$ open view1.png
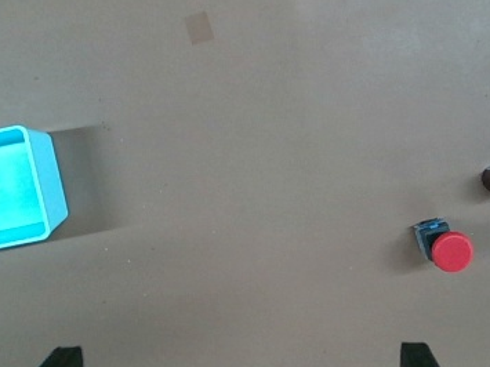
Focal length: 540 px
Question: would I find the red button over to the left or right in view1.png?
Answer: right

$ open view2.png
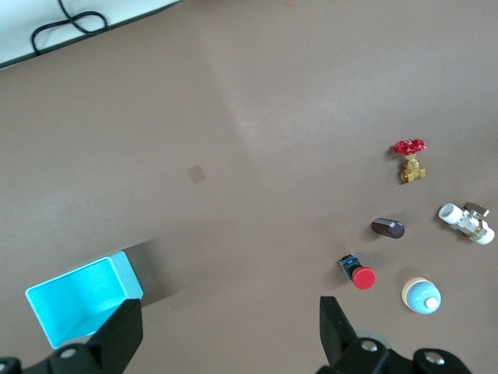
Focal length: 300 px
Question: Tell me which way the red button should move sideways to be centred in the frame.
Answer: left

